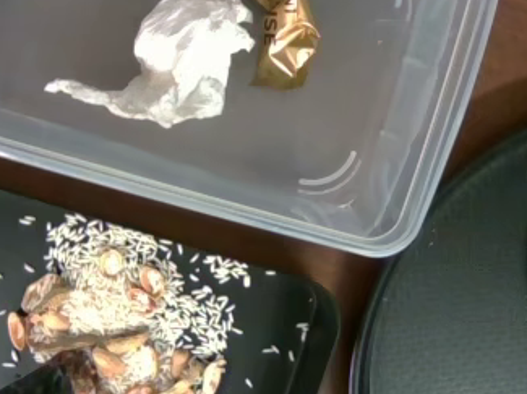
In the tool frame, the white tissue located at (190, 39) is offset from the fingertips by 73 millimetres left, 31 millimetres up and 199 millimetres forward.
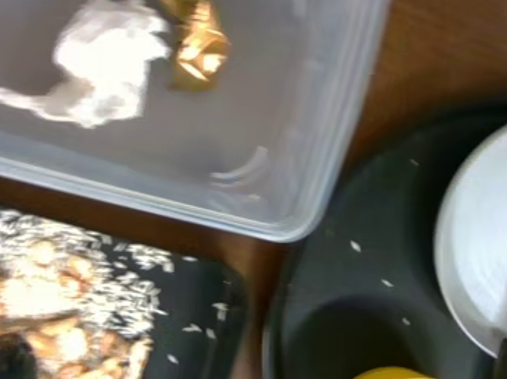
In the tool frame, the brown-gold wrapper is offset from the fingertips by 41 millimetres left, 25 millimetres up and 224 millimetres forward.
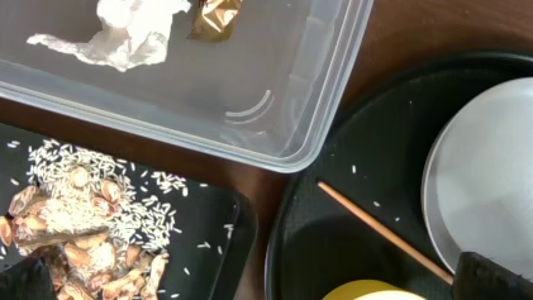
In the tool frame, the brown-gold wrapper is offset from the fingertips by 29 millimetres left, 19 millimetres up and 225 millimetres forward.
